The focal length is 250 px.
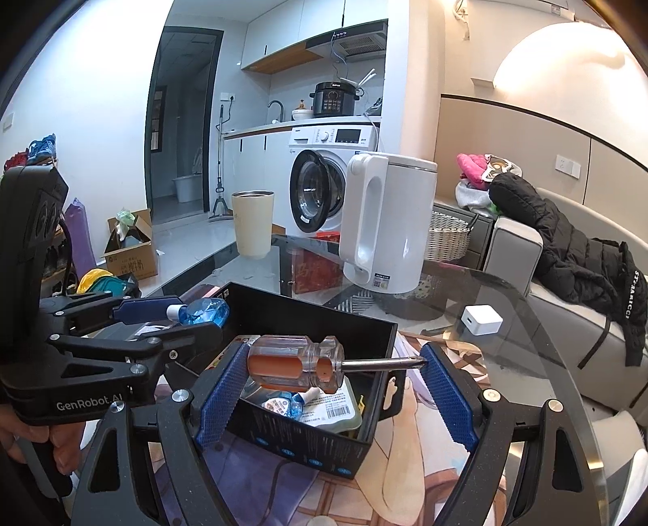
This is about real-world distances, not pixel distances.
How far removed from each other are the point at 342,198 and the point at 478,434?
133.2 cm

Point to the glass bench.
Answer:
[514,324]

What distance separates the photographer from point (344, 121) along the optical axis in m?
1.18

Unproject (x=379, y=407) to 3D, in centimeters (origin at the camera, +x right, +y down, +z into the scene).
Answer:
(2.6, 7.6, 13.4)

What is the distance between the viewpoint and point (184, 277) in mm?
397

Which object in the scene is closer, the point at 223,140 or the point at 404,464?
the point at 404,464

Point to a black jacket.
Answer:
(579, 251)

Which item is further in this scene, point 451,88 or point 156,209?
point 156,209

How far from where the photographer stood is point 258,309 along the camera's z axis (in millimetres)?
249

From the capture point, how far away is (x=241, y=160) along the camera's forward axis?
76.45 inches

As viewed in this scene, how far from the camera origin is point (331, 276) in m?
0.44

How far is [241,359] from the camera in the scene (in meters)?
0.10

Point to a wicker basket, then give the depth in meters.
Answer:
(448,239), 0.891 meters

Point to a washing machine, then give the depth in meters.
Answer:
(328, 178), 1.133 meters

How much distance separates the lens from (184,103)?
274.7 centimetres

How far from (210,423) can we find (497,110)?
175.8 centimetres

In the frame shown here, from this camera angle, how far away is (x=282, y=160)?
1.59 meters

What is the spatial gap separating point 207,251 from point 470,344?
1.73 meters

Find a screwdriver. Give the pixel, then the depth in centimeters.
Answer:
[300, 364], 10.0 centimeters

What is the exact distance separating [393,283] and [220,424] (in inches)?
14.20

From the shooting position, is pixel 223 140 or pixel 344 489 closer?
pixel 344 489

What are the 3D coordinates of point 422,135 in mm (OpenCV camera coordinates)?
(491, -818, 1169)
